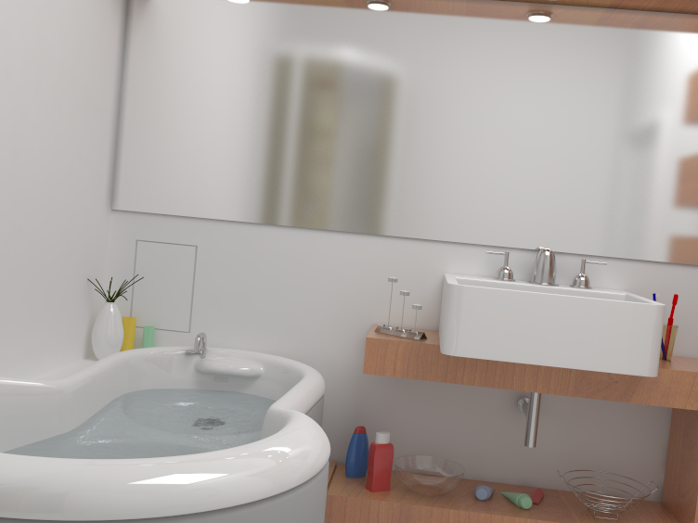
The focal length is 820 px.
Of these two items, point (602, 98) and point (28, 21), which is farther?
point (602, 98)

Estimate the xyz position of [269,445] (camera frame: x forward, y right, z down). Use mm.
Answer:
(1560, -150, 348)

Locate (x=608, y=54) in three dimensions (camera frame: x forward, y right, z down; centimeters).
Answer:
(294, 93, -74)

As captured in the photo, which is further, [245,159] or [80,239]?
[245,159]

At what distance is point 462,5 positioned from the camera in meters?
2.98

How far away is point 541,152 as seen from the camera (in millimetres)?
2976

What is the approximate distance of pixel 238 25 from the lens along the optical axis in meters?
3.06

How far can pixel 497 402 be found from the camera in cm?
304

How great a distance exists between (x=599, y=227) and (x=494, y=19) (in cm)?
84

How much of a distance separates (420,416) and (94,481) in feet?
6.20

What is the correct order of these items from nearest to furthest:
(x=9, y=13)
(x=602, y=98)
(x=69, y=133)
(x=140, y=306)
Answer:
(x=9, y=13)
(x=69, y=133)
(x=602, y=98)
(x=140, y=306)

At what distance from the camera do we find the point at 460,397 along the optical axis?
3.05 metres

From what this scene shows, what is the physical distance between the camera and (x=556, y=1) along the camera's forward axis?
2.91 metres

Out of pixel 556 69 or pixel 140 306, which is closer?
pixel 556 69

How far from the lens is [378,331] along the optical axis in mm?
2863

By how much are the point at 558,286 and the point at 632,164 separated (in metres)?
0.52

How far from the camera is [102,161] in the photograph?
3.01 metres

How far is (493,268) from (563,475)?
0.77 meters

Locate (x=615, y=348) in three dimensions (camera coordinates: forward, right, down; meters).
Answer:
(2.45, 0.80, 0.26)

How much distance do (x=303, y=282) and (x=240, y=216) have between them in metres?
0.34

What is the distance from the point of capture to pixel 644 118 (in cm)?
294

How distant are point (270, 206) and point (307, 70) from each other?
52cm

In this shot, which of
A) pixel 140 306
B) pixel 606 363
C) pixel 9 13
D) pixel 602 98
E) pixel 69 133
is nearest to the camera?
pixel 9 13
